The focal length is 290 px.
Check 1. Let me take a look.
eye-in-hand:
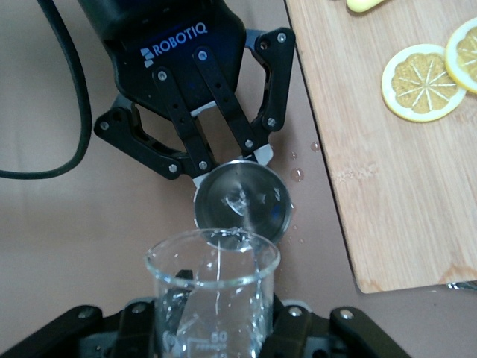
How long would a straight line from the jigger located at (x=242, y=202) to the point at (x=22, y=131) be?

0.337 m

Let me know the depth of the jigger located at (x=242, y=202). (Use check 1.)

0.156 m

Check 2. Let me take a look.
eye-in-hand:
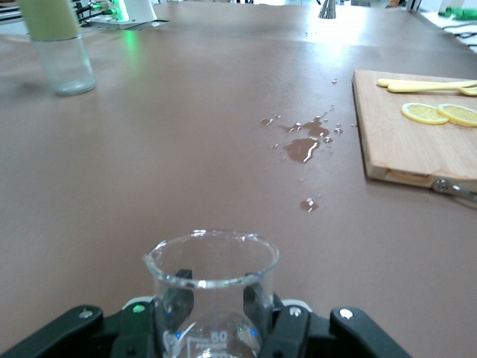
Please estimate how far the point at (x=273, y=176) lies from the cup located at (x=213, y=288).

0.202 m

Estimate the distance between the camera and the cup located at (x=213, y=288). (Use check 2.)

0.103 m

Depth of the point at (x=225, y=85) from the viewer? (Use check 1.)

0.165 m

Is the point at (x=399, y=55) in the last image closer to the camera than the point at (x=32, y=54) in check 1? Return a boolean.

false

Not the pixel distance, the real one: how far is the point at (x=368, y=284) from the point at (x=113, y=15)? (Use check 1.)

0.239 m

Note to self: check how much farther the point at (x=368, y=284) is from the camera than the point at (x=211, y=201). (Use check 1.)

0.061 m

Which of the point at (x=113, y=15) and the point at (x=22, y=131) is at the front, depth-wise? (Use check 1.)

the point at (x=113, y=15)

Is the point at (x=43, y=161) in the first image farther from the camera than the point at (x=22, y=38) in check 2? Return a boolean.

false

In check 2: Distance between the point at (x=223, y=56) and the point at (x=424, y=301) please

0.607 m

